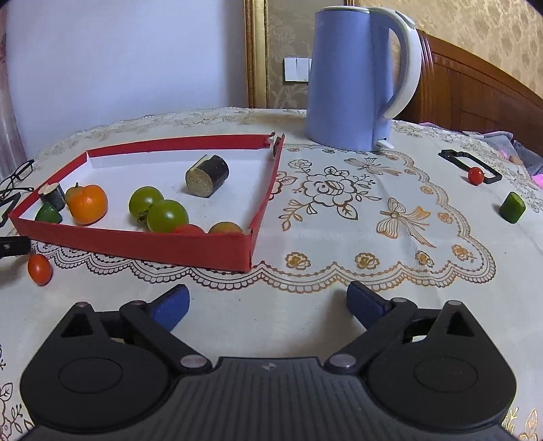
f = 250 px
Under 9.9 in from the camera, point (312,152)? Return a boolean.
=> False
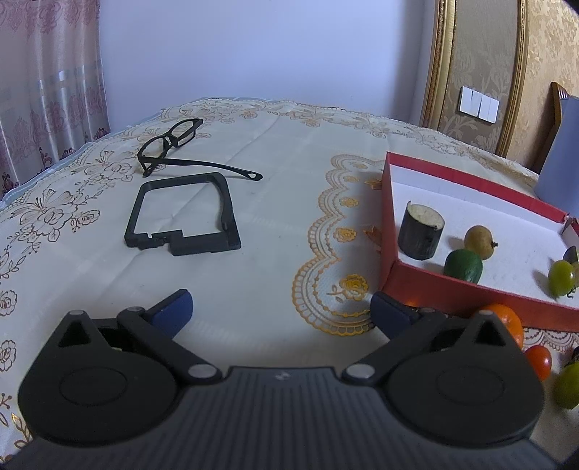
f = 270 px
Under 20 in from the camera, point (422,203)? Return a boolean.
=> True
